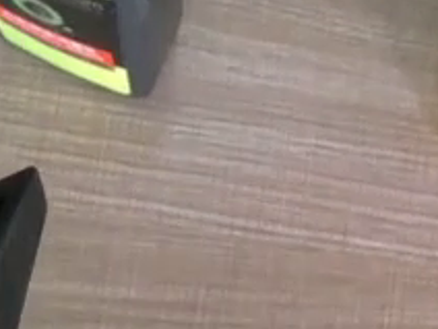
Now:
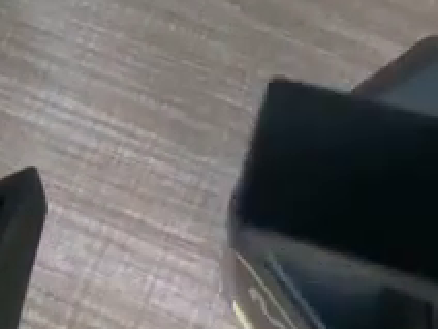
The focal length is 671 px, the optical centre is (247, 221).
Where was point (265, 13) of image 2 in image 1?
out of view
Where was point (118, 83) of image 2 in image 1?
out of view
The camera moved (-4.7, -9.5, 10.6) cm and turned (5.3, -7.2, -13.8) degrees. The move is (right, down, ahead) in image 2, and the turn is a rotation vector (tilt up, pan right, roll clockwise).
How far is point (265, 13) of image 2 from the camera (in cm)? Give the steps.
Match in image 1: out of view, so can't triangulate
Depth by eye ≈ 18.4 cm
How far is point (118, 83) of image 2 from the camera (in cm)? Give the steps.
Match in image 1: out of view, so can't triangulate
Depth by eye ≈ 17.7 cm
